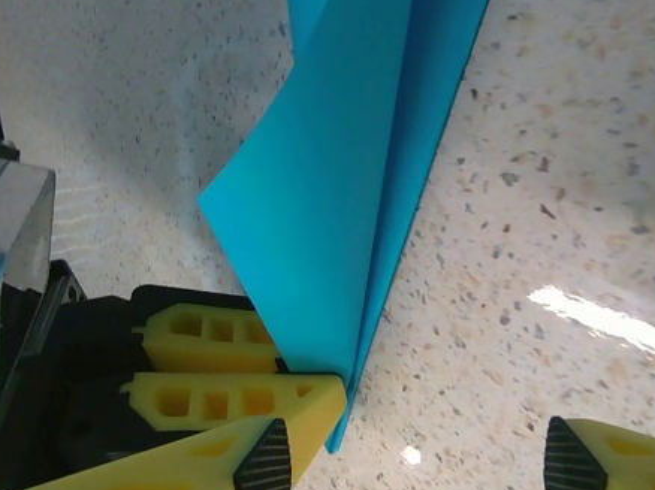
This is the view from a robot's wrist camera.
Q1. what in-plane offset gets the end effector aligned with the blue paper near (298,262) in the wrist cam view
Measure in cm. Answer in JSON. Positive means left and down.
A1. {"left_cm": 2.8, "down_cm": -0.4}

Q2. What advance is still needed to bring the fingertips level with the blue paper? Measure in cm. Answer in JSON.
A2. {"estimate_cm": 5.3}

